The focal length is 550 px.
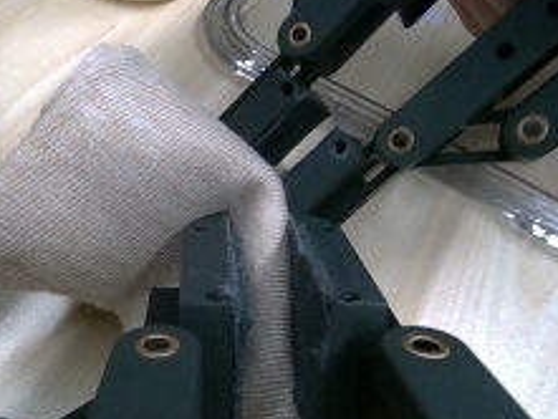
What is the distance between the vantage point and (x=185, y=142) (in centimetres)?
8.5

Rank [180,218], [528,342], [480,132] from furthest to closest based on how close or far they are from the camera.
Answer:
1. [528,342]
2. [480,132]
3. [180,218]

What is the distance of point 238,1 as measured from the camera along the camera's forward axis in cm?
21.3

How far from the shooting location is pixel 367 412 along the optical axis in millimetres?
70

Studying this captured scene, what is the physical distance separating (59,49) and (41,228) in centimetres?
11.8

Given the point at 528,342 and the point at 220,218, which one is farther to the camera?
the point at 528,342

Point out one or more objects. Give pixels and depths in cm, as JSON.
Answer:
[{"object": "beige sock", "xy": [104, 213], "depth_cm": 8.2}]

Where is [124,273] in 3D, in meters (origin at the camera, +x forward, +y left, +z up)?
(0.089, 0.026, -0.011)

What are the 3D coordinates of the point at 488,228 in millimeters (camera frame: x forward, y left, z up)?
(178, -64, -6)

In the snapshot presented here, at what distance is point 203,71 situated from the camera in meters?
0.188

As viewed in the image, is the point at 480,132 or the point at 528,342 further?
the point at 528,342

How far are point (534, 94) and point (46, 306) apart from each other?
0.112 metres

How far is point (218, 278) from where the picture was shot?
74 mm

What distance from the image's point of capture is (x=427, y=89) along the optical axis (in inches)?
4.31

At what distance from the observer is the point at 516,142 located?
0.338 ft

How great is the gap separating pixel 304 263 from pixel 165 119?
3.1cm

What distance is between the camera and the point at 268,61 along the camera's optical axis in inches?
7.73

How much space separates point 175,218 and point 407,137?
1.99 inches
